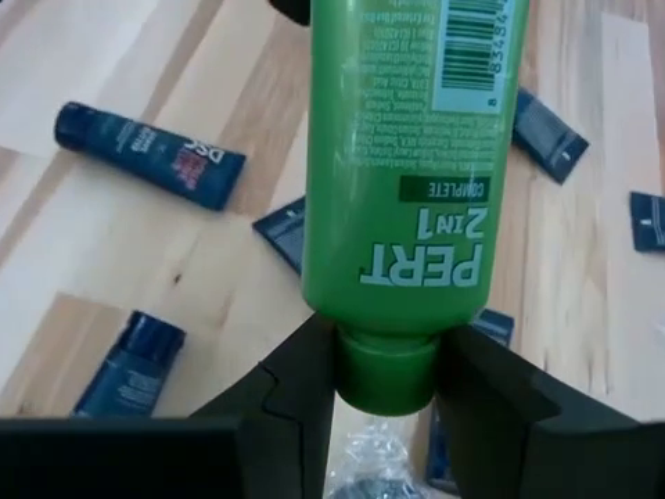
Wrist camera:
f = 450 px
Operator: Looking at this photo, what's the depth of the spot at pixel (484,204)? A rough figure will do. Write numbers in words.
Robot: Eight centimetres
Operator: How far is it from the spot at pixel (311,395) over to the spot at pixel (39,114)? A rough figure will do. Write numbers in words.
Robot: Thirty-one centimetres
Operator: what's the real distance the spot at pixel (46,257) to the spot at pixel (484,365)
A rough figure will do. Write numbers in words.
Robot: Twenty-six centimetres
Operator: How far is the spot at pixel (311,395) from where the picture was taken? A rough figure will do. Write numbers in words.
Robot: Seven centimetres
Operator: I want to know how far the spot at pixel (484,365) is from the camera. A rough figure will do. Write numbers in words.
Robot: Seven centimetres
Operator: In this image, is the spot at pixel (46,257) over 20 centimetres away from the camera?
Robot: Yes
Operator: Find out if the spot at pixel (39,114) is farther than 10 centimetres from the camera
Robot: Yes
